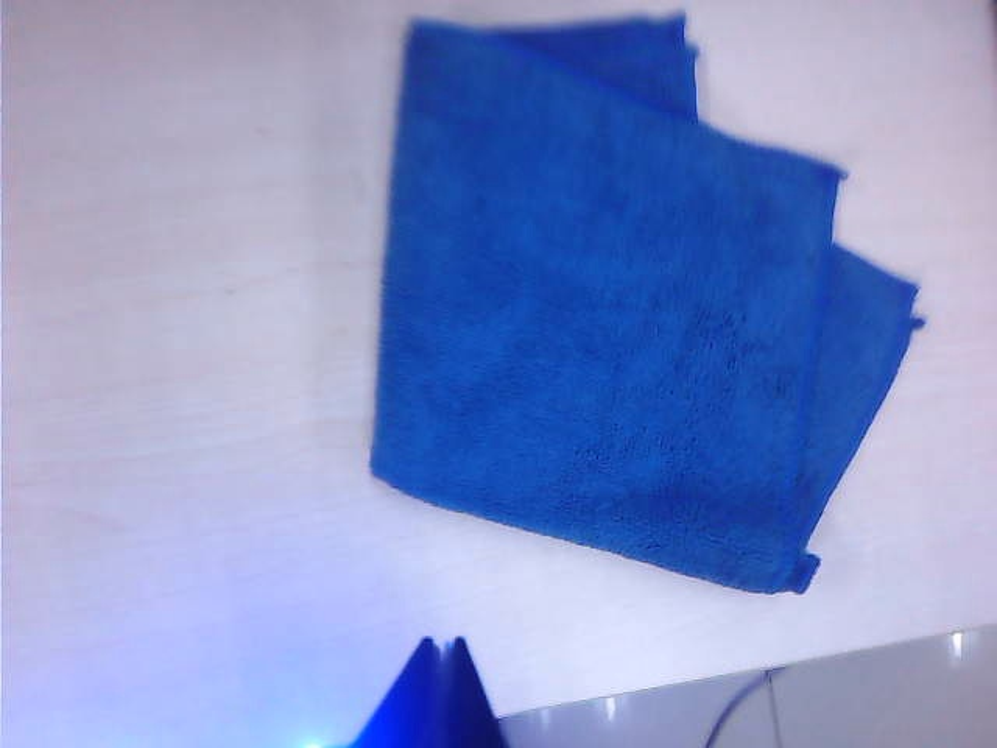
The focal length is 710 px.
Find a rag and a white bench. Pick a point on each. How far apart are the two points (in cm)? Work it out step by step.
Rag: pixel (623, 312), depth ≈ 26.2 cm
White bench: pixel (187, 312), depth ≈ 27.3 cm
Gap across the image ≈ 16.6 cm
Depth gap = 27.3 - 26.2 = 1.1 cm
Straight-line distance = √(gap across the image² + depth gap²) = √(16.6² + 1.1²) = 16.6 cm
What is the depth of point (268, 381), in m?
0.275
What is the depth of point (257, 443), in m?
0.274
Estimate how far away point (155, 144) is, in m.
0.273
